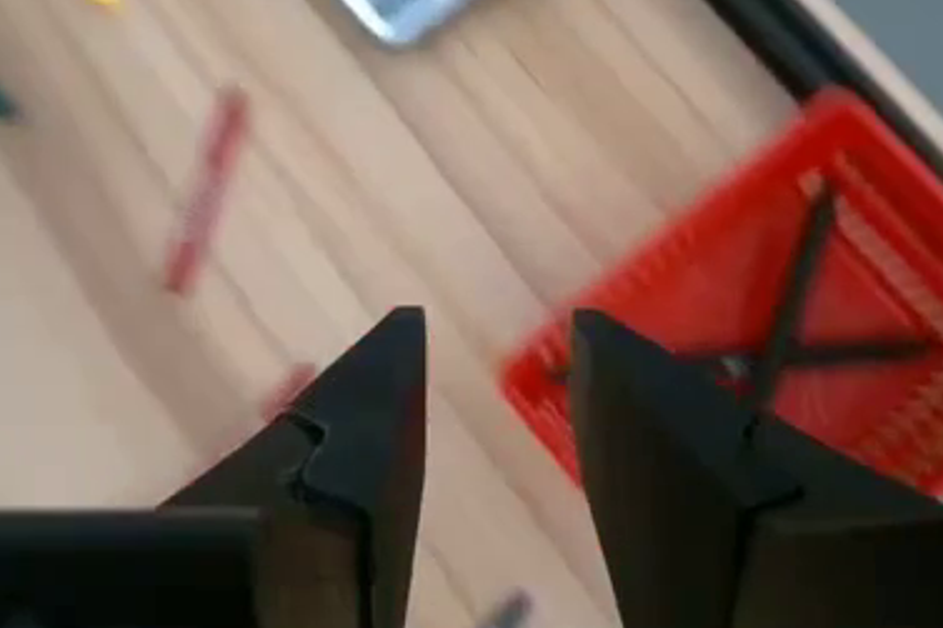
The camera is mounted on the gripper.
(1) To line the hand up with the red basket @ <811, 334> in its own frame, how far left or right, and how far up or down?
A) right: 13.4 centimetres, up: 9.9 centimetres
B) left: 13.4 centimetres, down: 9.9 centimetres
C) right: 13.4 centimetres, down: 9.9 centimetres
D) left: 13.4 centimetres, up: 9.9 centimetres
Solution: C
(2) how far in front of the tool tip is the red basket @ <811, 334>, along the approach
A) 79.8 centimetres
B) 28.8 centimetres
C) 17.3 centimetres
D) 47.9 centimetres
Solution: C
